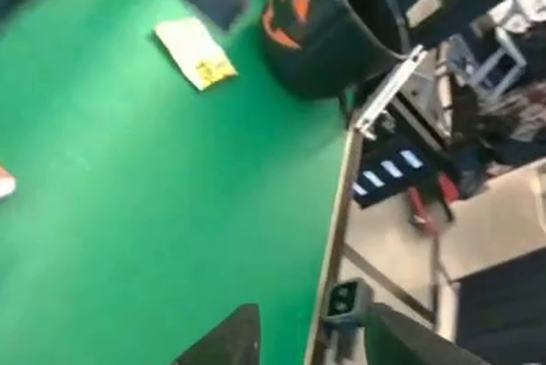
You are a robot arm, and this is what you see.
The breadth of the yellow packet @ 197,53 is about 8 centimeters.
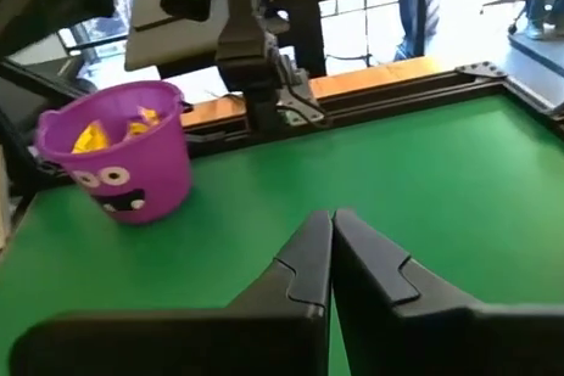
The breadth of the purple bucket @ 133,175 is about 13 centimeters.
